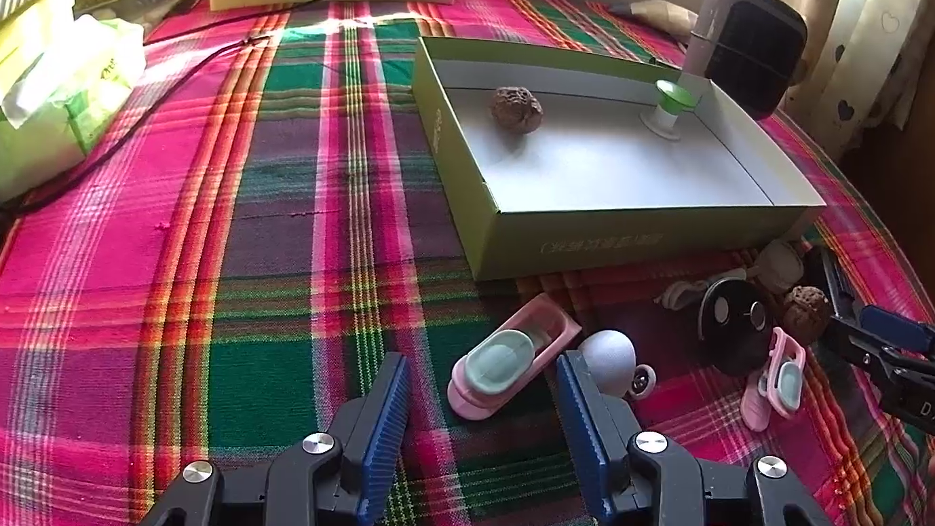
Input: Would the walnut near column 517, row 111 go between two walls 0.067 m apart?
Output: yes
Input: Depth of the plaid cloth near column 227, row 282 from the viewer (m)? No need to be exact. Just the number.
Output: 0.13
